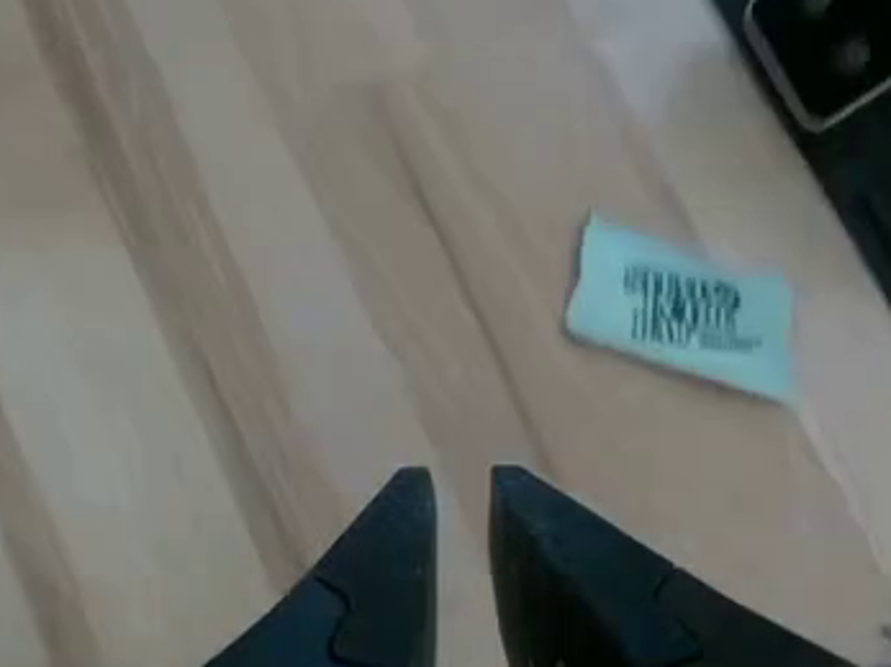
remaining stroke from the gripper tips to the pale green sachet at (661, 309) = 0.114 meters
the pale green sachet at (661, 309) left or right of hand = right
